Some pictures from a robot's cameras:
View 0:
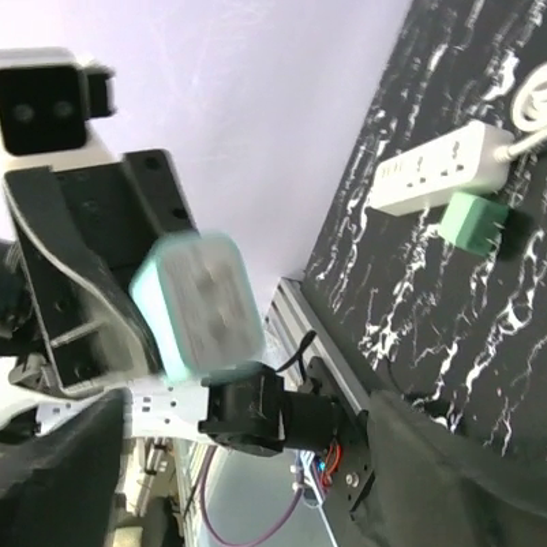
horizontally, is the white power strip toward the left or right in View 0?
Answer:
Right
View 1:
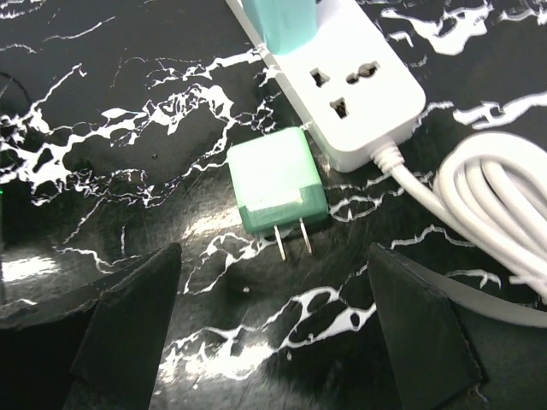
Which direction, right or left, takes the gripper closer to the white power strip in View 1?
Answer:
Right
